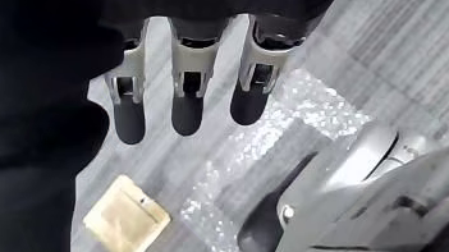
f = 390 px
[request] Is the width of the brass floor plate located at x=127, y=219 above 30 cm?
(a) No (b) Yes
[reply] (a)
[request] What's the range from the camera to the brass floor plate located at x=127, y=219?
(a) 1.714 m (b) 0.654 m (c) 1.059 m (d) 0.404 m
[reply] (b)
